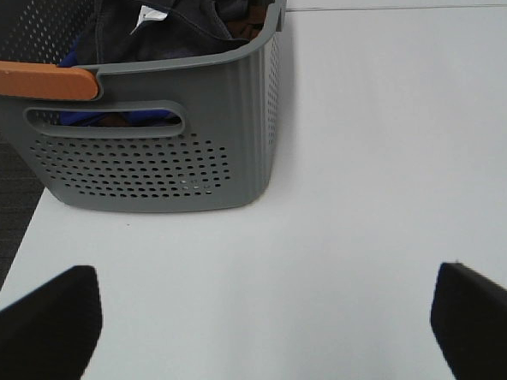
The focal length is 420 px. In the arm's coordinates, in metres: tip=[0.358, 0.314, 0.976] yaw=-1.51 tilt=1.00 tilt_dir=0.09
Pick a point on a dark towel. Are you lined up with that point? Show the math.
Dark towel: at (187, 30)
Spot straight below the gripper: below the picture
Offset right in the picture ≈ -0.084 m
Offset up in the picture ≈ 0.336 m
Picture right, in the arm's axes = (cos(yaw), sin(yaw)) = (cos(-1.51), sin(-1.51)) = (0.061, -0.998)
Picture up, in the arm's axes = (-sin(yaw), cos(yaw)) = (0.998, 0.061)
Move = offset right × picture right + offset up × picture up = -0.084 × (0.061, -0.998) + 0.336 × (0.998, 0.061) = (0.330, 0.104) m
Goal = tip + move = (0.358, 0.314) + (0.330, 0.104) = (0.688, 0.418) m
Length of the move = √(0.330² + 0.104²) = 0.346 m
Lined up (within 0.02 m)? 0.346 ≥ 0.02, so no
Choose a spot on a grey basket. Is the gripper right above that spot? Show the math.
Grey basket: at (166, 168)
Spot straight below the gripper: below the picture
Offset right in the picture ≈ -0.093 m
Offset up in the picture ≈ 0.185 m
Picture right, in the arm's axes = (cos(yaw), sin(yaw)) = (cos(-1.51), sin(-1.51)) = (0.061, -0.998)
Picture up, in the arm's axes = (-sin(yaw), cos(yaw)) = (0.998, 0.061)
Move = offset right × picture right + offset up × picture up = -0.093 × (0.061, -0.998) + 0.185 × (0.998, 0.061) = (0.179, 0.104) m
Goal = tip + move = (0.358, 0.314) + (0.179, 0.104) = (0.537, 0.418) m
Length of the move = √(0.179² + 0.104²) = 0.207 m
Lined up (within 0.02 m)? 0.207 ≥ 0.02, so no
